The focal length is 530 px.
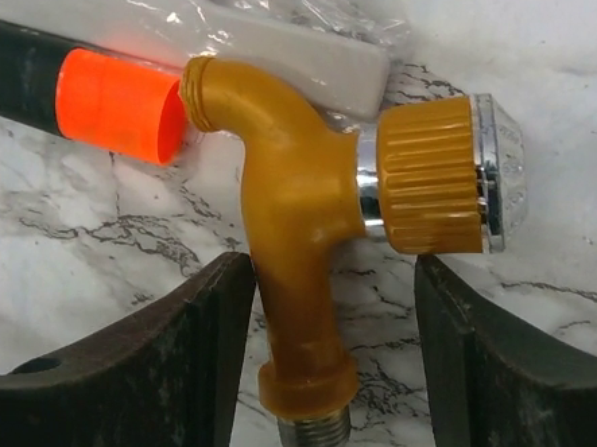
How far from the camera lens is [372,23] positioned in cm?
14.3

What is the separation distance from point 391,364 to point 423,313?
4.3 cm

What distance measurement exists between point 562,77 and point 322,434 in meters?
0.116

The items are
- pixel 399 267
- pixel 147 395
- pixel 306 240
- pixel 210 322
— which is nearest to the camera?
pixel 147 395

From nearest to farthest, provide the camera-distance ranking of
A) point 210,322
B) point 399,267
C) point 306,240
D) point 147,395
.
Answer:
point 147,395 < point 210,322 < point 306,240 < point 399,267

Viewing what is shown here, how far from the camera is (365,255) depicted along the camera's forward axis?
15.5 cm

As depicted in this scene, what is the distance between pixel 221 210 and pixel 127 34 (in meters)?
0.057

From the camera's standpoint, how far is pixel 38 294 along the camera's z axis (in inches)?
7.20

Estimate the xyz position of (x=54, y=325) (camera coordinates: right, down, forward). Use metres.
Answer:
(-0.080, 0.033, 0.183)

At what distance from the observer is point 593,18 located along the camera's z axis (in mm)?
131

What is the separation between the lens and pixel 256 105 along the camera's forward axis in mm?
131

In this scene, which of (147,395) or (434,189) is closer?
(147,395)

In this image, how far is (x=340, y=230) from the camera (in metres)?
0.127

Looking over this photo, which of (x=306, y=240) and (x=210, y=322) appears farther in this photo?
(x=306, y=240)

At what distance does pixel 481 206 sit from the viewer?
10.8 centimetres

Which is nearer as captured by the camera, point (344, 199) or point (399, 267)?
point (344, 199)

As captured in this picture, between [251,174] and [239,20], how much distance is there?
0.044m

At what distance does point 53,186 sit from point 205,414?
10.6 cm

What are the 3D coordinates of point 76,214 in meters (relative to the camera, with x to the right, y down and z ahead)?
(-0.071, -0.003, 0.175)

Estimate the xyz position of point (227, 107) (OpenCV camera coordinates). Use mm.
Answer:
(-18, -29, 134)

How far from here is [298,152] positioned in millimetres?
128

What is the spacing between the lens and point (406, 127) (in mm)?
116
